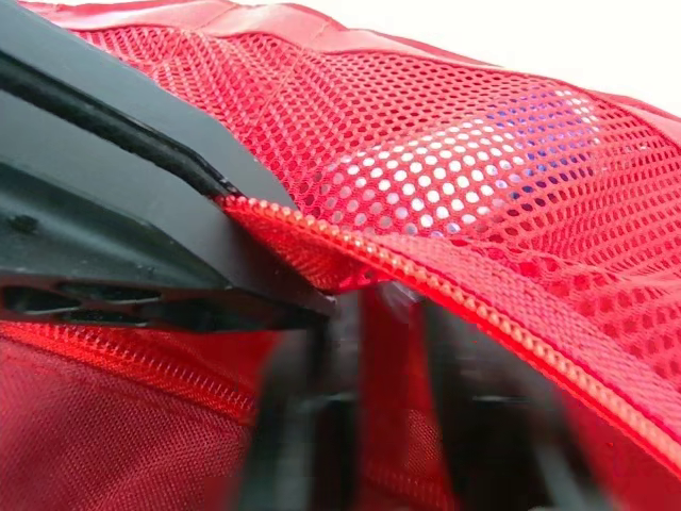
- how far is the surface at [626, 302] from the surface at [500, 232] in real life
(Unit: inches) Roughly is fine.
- approx 1in
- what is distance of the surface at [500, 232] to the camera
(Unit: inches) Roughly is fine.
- 4in.
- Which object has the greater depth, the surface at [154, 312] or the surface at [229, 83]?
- That's the surface at [229, 83].
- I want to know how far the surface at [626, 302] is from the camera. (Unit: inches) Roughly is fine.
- Maybe 3in.
